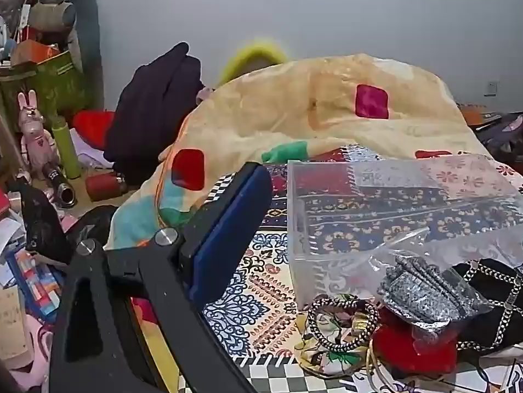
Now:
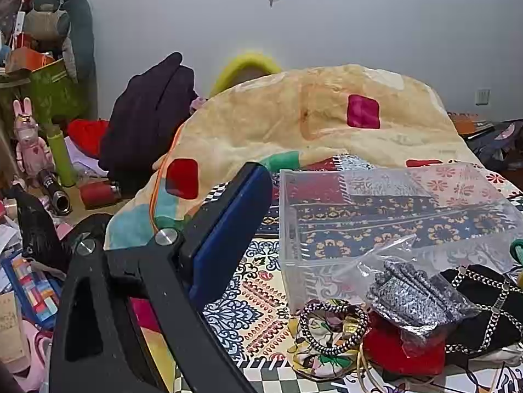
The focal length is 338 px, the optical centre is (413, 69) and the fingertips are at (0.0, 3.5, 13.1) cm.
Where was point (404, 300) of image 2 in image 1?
[416, 296]
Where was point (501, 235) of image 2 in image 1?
[512, 228]
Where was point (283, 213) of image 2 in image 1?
[291, 205]
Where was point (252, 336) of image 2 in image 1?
[258, 331]
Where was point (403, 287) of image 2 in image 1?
[415, 282]
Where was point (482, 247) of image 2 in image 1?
[492, 240]
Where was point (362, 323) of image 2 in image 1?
[372, 318]
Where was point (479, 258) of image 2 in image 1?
[490, 252]
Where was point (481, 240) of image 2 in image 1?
[491, 234]
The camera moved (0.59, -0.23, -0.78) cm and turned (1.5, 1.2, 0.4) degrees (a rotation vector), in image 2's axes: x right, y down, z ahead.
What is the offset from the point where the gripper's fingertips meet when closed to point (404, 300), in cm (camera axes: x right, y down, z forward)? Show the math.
Same point in image 1: (416, 296)
Lens distortion: too large to triangulate
Estimated depth ≈ 21.3 cm
Right of the camera ≈ -0.7 cm
Down from the camera ≈ 17.6 cm
Offset = (right, down, depth) - fingertips = (-0.7, 17.6, 21.3) - (0.0, 3.5, 13.1) = (-0.7, 14.1, 8.2) cm
Between the fingers? no
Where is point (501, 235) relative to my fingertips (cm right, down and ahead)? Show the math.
Same point in image 1: (512, 228)
Lens distortion: too large to triangulate
Estimated depth ≈ 29.7 cm
Right of the camera ≈ 8.7 cm
Down from the camera ≈ 16.4 cm
Offset = (right, down, depth) - fingertips = (8.7, 16.4, 29.7) - (0.0, 3.5, 13.1) = (8.7, 12.9, 16.6) cm
Between the fingers? no
